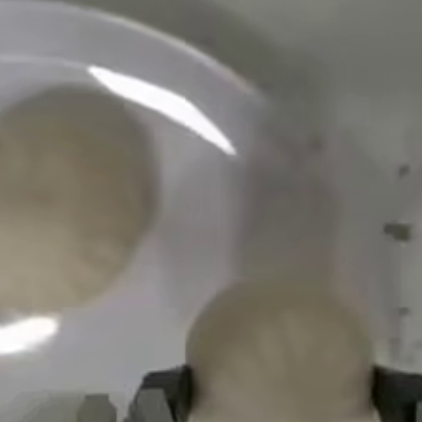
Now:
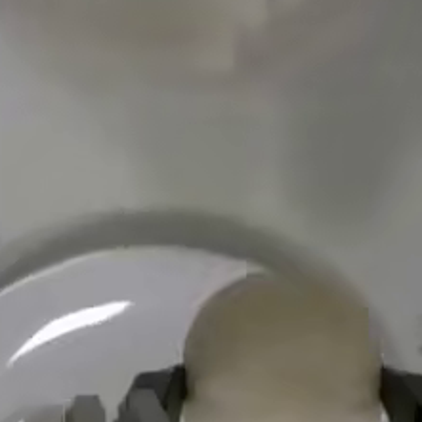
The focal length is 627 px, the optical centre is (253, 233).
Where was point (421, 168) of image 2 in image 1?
out of view
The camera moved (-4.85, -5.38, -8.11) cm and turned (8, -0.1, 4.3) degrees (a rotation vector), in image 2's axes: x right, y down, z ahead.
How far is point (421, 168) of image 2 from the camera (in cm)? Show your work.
In image 1: out of view, so can't triangulate
Depth ≈ 44.0 cm
